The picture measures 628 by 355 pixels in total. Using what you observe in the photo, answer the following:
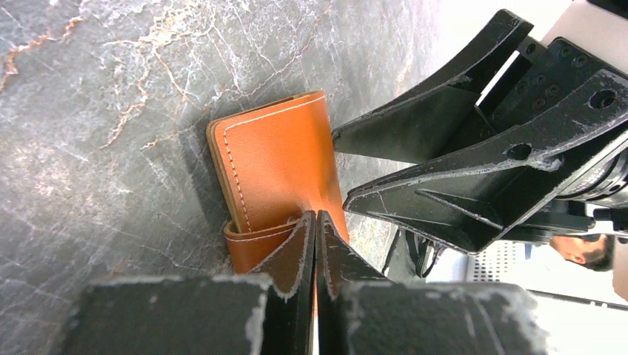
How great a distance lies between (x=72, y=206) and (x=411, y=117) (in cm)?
16.8

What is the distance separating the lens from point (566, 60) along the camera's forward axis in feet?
0.490

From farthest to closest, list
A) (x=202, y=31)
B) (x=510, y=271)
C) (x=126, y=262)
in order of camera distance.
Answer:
(x=510, y=271) > (x=202, y=31) > (x=126, y=262)

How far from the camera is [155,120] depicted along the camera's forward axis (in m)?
0.105

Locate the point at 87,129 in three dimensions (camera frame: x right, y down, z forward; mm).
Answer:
(-64, -14, 88)

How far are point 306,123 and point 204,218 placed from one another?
61 millimetres

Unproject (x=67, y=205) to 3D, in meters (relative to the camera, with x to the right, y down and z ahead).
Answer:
(-0.067, 0.007, 0.084)

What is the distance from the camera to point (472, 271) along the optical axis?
0.667m

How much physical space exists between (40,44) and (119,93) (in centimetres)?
2.0

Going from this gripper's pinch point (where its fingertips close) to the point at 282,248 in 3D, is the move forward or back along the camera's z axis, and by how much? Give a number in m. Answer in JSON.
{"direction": "back", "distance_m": 0.051}

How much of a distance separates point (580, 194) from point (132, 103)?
22.6 centimetres

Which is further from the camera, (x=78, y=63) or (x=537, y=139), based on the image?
(x=537, y=139)

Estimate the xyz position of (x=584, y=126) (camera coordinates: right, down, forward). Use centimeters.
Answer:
(10.3, -2.0, 12.3)

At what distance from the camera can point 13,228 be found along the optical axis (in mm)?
75

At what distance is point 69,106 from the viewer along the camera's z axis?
8.5 cm

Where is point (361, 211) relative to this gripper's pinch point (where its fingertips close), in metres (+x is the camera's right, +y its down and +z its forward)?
(0.023, -0.002, 0.009)

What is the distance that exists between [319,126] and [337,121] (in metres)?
0.054

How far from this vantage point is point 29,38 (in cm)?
7.8

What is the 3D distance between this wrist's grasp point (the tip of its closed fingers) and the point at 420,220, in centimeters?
5.8

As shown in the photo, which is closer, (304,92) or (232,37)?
(232,37)

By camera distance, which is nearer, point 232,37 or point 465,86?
point 232,37

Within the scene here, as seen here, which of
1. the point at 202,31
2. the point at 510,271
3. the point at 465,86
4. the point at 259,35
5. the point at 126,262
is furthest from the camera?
the point at 510,271

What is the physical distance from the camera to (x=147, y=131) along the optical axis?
0.336 ft

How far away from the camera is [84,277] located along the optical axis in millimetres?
88

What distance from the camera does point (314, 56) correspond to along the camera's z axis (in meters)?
0.184

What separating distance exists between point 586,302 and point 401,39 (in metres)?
4.676

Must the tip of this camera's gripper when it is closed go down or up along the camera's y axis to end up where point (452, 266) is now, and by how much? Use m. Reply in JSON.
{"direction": "down", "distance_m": 0.136}
